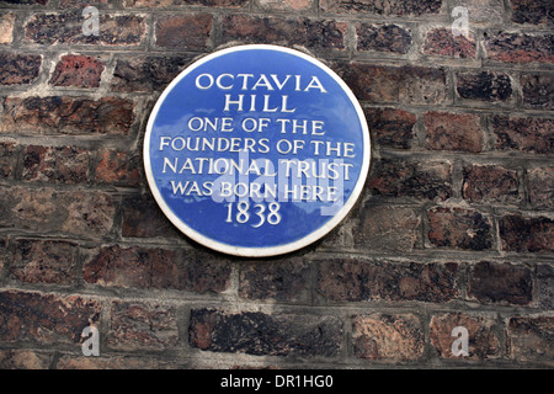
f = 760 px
Query: Quick check: the blue plaque located at (257, 152) wider than 0.5 m?
Result: No.
Query: The red brick located at (265, 333) length (m)? Leave out the unit.
Result: 0.224
